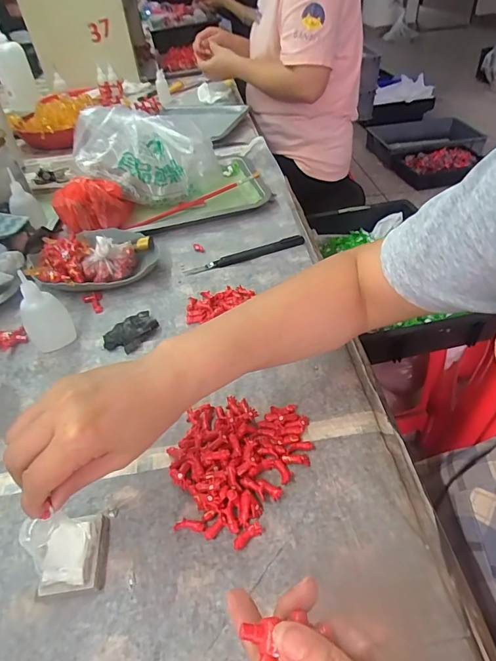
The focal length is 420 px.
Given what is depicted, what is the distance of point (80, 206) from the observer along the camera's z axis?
586 mm

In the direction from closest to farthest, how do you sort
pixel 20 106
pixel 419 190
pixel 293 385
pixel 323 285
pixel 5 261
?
pixel 323 285, pixel 293 385, pixel 5 261, pixel 20 106, pixel 419 190

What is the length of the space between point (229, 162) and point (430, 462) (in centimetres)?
58.1

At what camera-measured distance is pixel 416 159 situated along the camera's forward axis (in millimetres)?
2072

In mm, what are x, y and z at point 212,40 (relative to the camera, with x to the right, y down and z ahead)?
(-89, -725, 1049)

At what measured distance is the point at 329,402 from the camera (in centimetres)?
38.0

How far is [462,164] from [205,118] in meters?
1.638

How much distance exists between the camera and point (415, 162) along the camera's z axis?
205.4 centimetres

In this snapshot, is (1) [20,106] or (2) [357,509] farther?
(1) [20,106]

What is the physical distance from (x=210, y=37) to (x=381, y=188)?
1.273 m

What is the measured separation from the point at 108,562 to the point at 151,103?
1.028 m

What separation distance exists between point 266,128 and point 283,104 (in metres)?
0.097

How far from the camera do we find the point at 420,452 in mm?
1032

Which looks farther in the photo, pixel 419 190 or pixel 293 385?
pixel 419 190

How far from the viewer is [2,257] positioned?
0.516m

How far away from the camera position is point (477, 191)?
0.866 feet

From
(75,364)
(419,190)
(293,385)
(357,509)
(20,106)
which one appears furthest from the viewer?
(419,190)

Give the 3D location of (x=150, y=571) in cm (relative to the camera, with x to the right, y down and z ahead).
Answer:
(-6.7, 16.6, 28.9)

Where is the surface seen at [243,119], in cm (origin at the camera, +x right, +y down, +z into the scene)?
(-1.0, -47.5, 94.3)

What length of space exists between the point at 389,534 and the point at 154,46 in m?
1.869

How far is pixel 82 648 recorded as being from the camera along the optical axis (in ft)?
0.855

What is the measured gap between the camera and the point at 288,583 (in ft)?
0.905

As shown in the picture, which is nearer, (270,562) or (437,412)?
(270,562)
